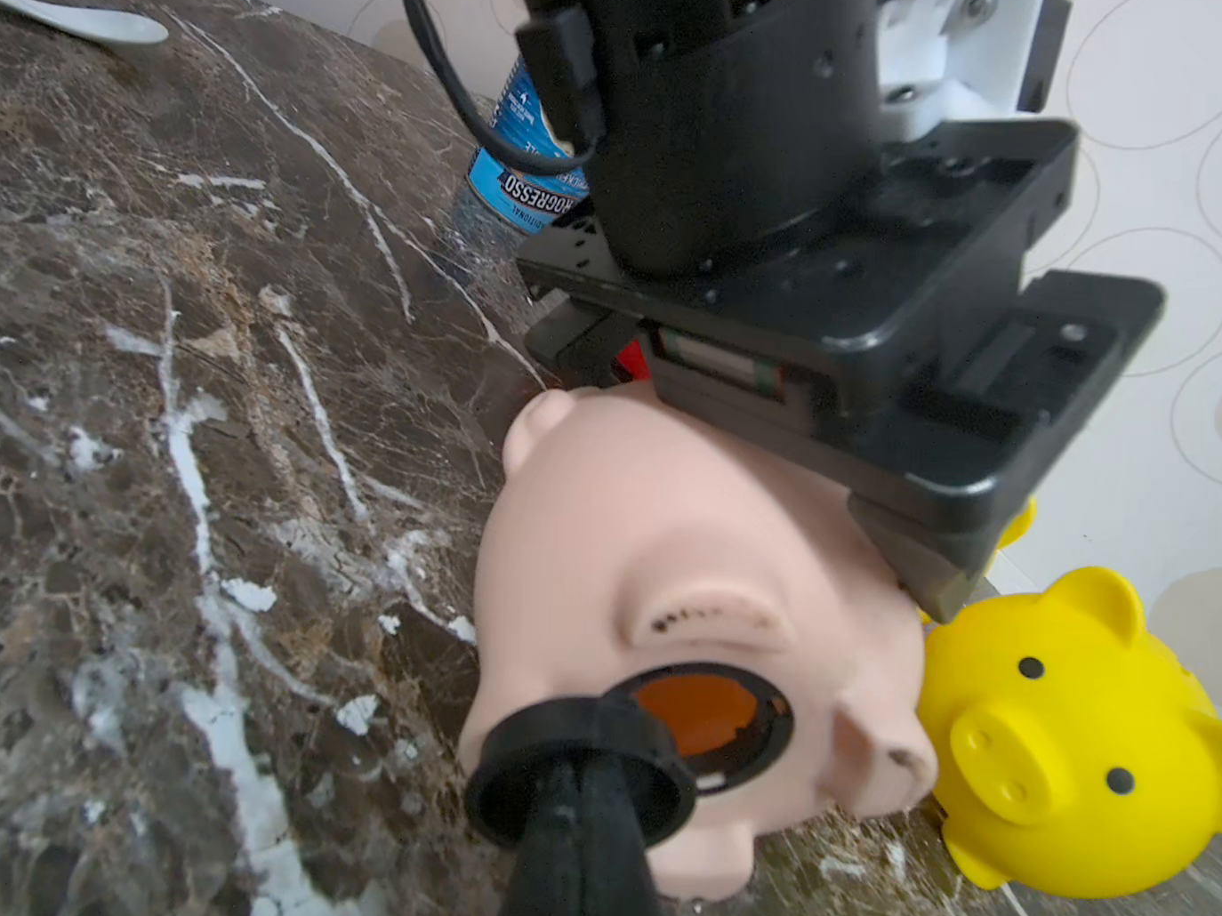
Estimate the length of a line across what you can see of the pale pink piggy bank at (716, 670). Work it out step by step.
Actual size ≈ 10.1 cm
Endpoints: (481, 545), (932, 784)
Size in the image = √((932 − 481)² + (784 − 545)²) = 510 px
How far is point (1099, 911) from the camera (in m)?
0.278
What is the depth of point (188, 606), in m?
0.142
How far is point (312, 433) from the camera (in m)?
0.196
